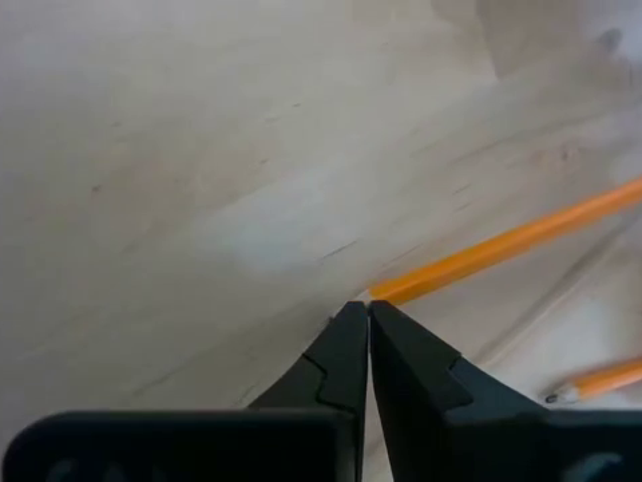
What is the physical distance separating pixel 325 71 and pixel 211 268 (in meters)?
0.055

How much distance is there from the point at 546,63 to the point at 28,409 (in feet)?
0.557

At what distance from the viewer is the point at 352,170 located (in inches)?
4.37

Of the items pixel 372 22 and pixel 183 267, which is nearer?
pixel 183 267

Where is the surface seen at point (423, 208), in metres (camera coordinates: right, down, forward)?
(0.029, -0.009, 0.122)

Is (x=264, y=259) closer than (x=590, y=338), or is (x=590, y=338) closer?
(x=264, y=259)

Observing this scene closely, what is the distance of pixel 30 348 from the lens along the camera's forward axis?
7.9 cm

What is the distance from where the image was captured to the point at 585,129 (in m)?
0.155

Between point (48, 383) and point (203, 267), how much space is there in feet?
0.117

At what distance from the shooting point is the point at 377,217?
11.5 centimetres

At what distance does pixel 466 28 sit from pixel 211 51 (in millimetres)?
76

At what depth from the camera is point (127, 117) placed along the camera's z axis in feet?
0.285

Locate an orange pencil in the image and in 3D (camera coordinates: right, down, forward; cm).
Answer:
[384,287], at (1.7, 1.2, 11.6)

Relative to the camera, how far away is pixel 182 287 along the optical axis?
0.092 m

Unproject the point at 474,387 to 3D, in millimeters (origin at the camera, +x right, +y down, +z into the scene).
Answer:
(23, 22, 63)

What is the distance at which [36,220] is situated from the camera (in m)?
0.080

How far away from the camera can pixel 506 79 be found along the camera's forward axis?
0.134 m

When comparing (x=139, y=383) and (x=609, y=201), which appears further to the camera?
(x=609, y=201)
